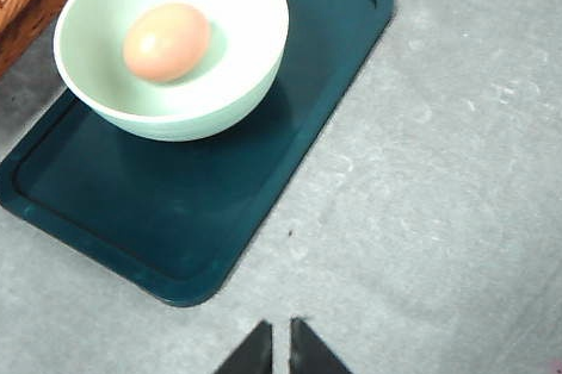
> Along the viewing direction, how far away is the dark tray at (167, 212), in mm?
The camera is 323 mm from the dark tray at (167, 212).
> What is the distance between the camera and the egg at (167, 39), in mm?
About 327 mm from the camera.
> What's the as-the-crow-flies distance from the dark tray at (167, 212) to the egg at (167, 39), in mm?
Close to 105 mm.
